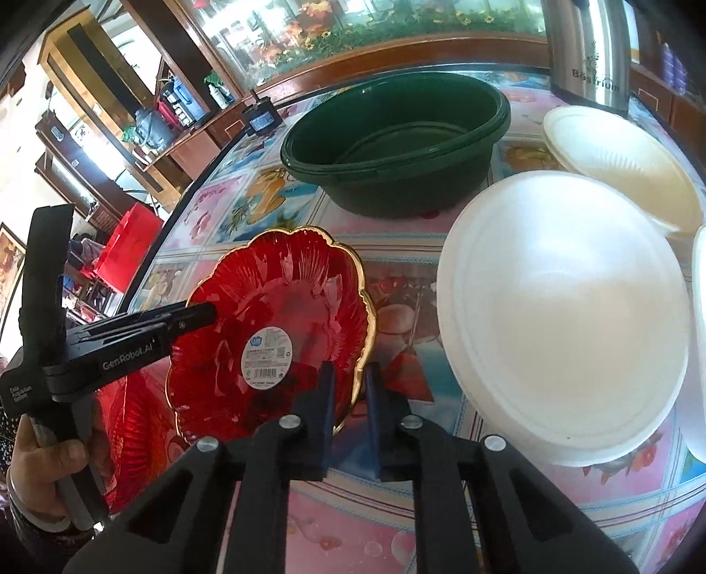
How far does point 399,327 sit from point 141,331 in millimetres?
144

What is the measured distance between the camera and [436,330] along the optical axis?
14.1 cm

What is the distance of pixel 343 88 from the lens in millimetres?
390

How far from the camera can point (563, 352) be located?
106 millimetres

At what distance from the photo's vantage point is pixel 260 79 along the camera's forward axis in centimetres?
95.4

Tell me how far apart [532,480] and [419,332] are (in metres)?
0.102

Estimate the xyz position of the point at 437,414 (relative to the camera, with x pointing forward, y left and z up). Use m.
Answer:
(0.120, -0.043, -0.056)

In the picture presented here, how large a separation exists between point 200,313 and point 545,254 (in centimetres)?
22.7

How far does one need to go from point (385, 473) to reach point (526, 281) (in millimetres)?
115

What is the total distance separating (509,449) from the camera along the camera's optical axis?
60 millimetres

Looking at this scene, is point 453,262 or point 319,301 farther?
point 319,301

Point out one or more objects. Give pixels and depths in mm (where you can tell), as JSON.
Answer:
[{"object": "steel urn", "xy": [587, 49]}, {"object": "green basin", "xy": [393, 146], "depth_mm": 235}, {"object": "large white bowl", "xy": [565, 318], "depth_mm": 110}, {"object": "round white sticker", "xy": [268, 359], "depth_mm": 172}]

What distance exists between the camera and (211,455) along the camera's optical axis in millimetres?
60

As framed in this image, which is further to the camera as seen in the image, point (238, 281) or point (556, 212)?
point (238, 281)

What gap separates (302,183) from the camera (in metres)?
0.263

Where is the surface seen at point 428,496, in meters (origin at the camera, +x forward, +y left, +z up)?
(0.048, -0.018, -0.045)

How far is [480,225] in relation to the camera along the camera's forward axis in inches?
4.29

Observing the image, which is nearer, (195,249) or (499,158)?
(499,158)
